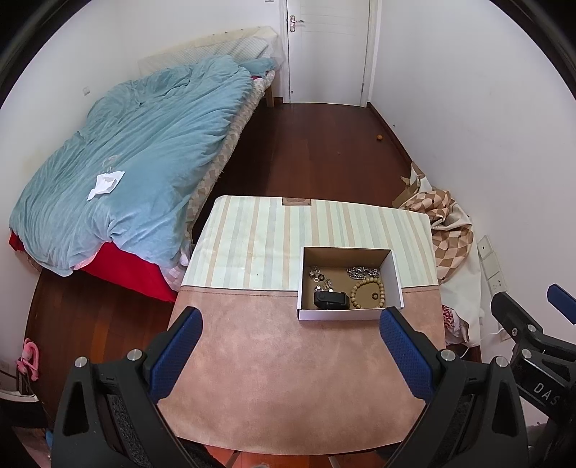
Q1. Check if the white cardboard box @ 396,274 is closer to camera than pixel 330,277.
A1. Yes

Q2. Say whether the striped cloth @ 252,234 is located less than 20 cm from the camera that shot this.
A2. No

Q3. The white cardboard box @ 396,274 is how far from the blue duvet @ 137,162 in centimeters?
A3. 65.6 cm

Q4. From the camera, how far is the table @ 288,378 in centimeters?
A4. 33.5 cm

